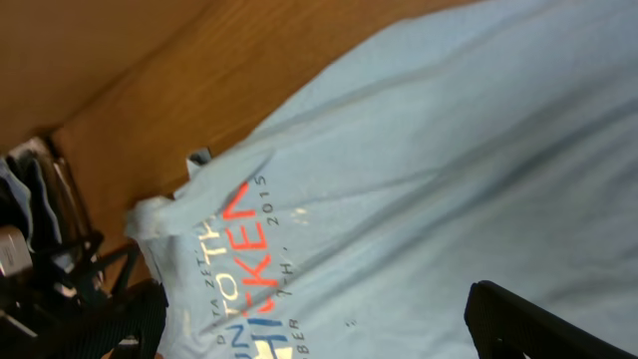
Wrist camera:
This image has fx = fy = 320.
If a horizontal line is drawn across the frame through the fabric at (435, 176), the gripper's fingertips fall below it.
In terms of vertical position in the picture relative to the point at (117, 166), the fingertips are further down.
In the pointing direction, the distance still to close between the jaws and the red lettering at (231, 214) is 27 cm.
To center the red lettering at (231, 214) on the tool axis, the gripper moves 10 cm to the left and 13 cm down.
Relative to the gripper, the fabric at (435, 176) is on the right.
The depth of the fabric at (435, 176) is 27 cm.
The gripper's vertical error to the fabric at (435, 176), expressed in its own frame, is 4 cm down.
